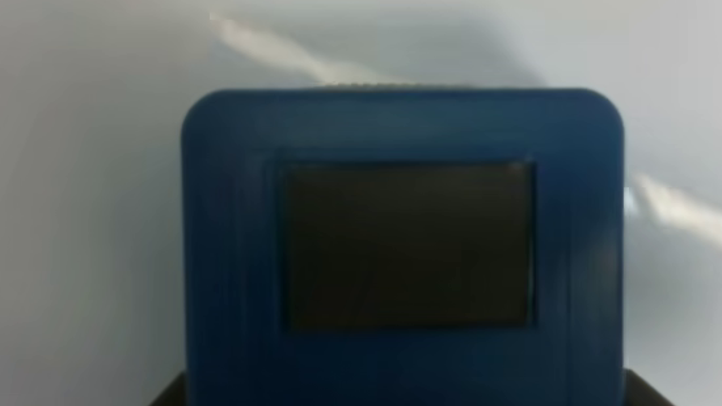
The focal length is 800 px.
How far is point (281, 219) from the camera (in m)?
0.093
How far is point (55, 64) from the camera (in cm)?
14.6
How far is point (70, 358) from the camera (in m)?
0.150
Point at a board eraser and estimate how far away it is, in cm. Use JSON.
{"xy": [404, 328], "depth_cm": 9.5}
